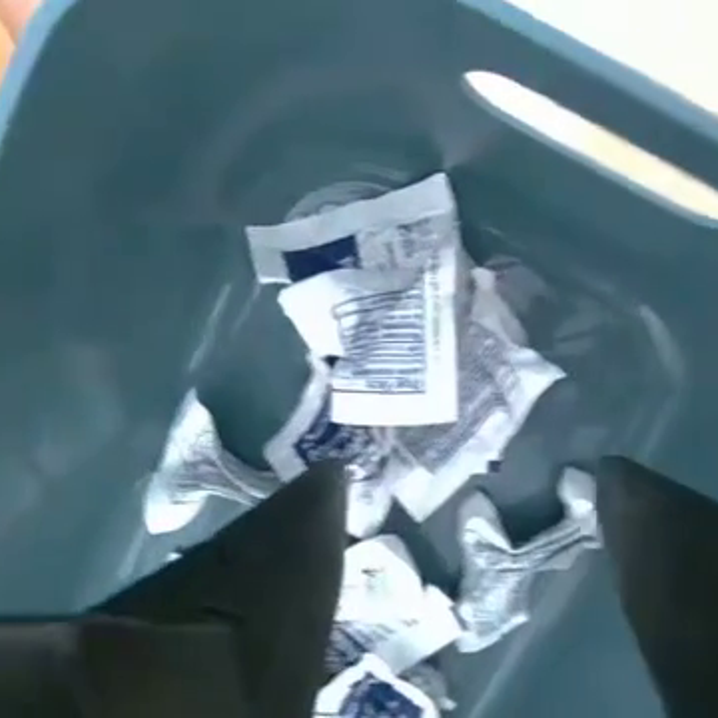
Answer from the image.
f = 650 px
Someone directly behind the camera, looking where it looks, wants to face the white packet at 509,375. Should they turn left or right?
Right

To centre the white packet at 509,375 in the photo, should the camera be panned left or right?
Right

